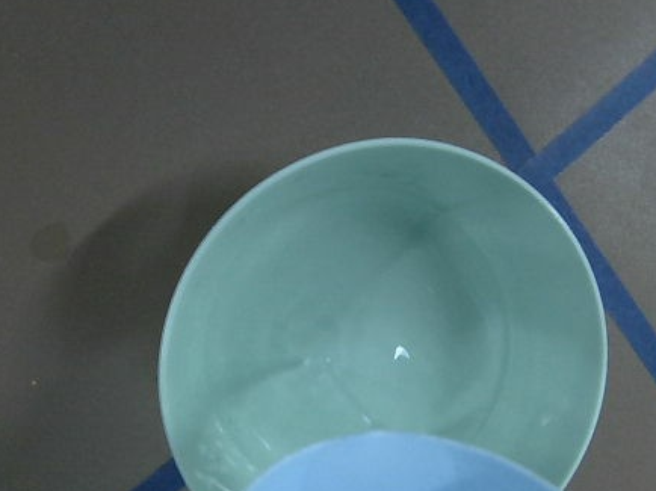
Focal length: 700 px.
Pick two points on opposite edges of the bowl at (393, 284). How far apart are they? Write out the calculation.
Actual size ~ 11.5 cm
Opposite edges: (161, 344), (599, 298)
Size in pixels = sqrt((599 - 161)**2 + (344 - 298)**2) = 440 px
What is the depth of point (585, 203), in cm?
23.1
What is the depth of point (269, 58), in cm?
20.5
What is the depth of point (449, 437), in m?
0.226
